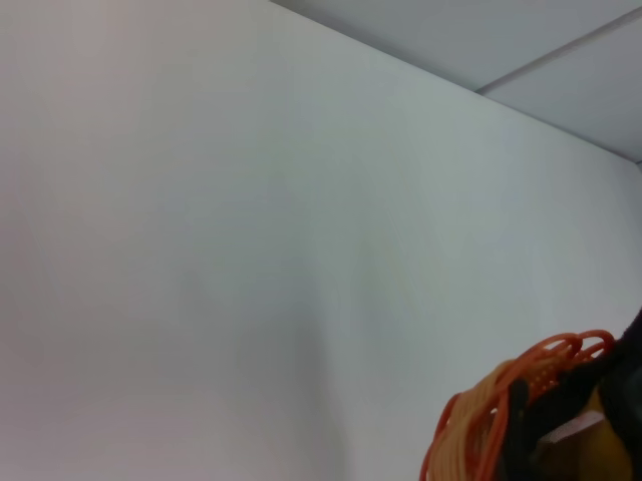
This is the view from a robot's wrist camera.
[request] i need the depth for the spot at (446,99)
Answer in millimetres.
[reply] 432 millimetres
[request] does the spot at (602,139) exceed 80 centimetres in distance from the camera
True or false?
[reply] False
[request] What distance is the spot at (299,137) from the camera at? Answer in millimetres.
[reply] 336 millimetres
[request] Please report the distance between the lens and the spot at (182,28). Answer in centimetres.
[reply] 30.8 centimetres
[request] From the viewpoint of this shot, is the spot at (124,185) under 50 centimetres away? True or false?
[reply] True
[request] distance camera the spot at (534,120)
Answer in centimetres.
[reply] 52.8 centimetres
